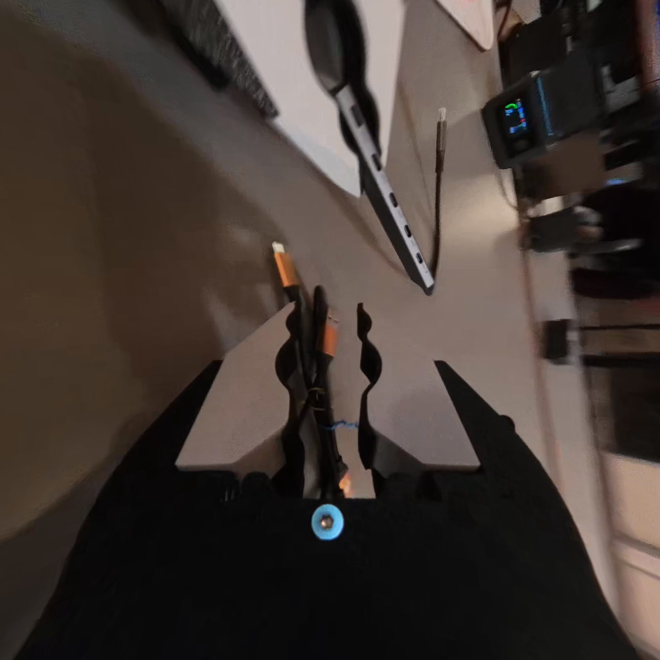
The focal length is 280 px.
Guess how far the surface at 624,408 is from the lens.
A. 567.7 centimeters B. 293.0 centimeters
B
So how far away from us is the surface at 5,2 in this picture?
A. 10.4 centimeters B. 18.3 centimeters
A
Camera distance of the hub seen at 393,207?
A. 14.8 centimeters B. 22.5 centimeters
A
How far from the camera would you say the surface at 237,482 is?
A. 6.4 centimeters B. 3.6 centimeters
A
